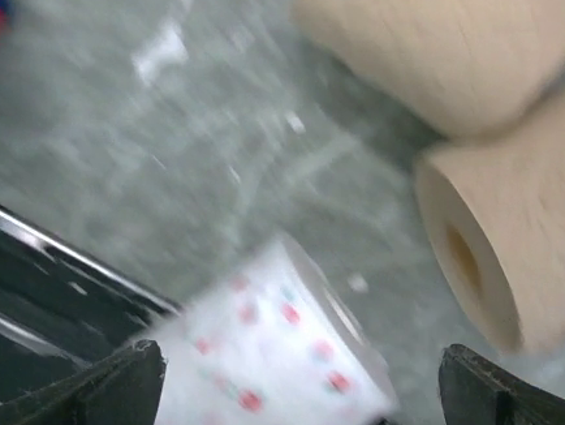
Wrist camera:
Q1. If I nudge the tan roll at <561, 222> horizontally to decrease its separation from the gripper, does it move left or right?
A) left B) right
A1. A) left

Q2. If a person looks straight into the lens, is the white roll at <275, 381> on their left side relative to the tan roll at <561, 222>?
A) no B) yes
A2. A) no

